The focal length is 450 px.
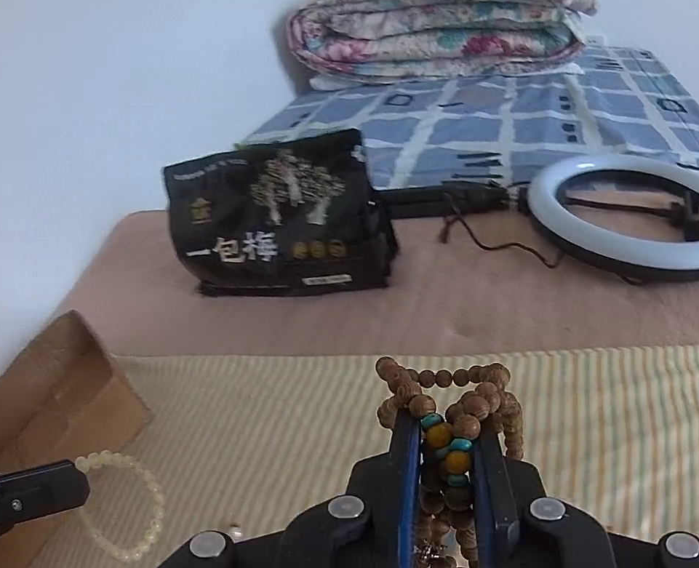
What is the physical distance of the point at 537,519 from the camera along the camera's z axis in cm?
6.8

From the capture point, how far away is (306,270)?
43.3 centimetres

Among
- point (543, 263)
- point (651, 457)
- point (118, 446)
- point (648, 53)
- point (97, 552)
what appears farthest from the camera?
point (648, 53)

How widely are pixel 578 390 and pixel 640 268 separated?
135 mm

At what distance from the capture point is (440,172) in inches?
24.18

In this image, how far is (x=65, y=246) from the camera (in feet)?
2.02

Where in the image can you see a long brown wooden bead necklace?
(444,377)

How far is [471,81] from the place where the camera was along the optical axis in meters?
0.94

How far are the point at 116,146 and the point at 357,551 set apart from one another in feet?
2.63

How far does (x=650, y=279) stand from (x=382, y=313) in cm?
24.8

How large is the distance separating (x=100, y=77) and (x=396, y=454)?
0.80m

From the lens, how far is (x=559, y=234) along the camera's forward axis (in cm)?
38.4

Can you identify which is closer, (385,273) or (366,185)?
(366,185)

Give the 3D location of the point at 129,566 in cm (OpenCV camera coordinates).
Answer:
(-18.2, 20.8, 26.5)

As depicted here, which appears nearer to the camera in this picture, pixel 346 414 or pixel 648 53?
pixel 346 414

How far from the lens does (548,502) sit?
0.07m

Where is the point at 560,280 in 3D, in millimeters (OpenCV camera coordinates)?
(192, -5, 377)

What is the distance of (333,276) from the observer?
43.0 cm
